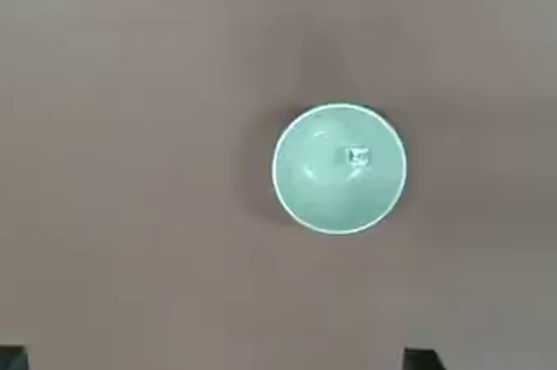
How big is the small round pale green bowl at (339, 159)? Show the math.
Real span ≈ 12.5 cm
Opposite edges: (272, 168), (407, 168)
Span in the image = 407 − 272 = 135 px
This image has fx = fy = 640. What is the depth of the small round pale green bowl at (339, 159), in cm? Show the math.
Depth = focal length × real span / span in the image = 640 × 12.5 / 135 = 59.3 cm
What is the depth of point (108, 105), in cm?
62.1
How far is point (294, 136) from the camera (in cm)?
59.9
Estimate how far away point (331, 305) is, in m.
0.65
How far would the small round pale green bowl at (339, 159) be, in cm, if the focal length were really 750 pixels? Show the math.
Depth = focal length × real span / span in the image = 750 × 12.5 / 135 = 69.4 cm
